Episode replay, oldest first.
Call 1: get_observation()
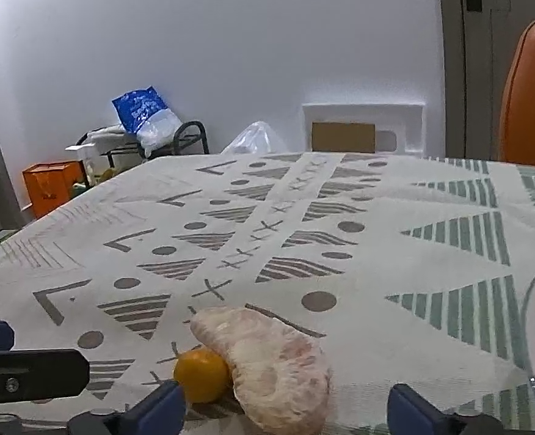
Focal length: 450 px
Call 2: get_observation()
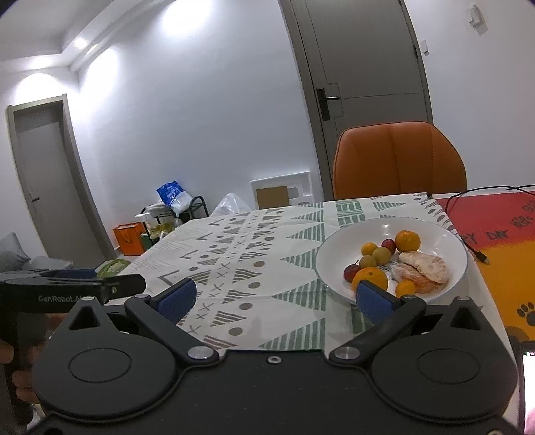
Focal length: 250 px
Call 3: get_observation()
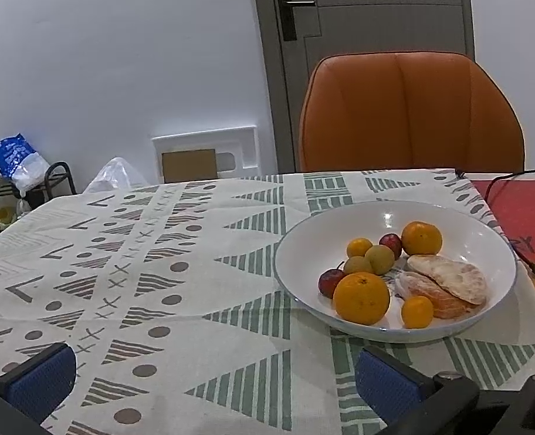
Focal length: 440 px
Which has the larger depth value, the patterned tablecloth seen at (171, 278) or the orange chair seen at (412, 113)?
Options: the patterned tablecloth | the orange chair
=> the orange chair
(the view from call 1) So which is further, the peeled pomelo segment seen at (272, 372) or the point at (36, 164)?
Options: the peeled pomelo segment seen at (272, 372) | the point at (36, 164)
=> the point at (36, 164)
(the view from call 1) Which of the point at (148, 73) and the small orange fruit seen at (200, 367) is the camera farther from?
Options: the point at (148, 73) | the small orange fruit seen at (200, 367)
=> the point at (148, 73)
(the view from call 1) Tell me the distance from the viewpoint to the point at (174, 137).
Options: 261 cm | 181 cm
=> 181 cm
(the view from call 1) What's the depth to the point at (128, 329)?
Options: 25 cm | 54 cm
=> 25 cm
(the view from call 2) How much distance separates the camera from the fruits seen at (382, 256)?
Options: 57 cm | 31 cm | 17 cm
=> 31 cm
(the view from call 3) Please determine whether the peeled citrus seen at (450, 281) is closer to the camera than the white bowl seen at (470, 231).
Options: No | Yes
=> Yes
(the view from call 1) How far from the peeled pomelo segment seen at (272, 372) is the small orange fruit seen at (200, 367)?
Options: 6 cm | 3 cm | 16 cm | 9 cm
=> 3 cm
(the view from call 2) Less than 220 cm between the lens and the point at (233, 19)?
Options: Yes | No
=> Yes
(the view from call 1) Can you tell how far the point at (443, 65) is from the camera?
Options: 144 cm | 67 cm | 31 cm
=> 144 cm
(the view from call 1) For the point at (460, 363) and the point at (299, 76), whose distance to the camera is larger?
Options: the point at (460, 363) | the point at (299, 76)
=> the point at (299, 76)
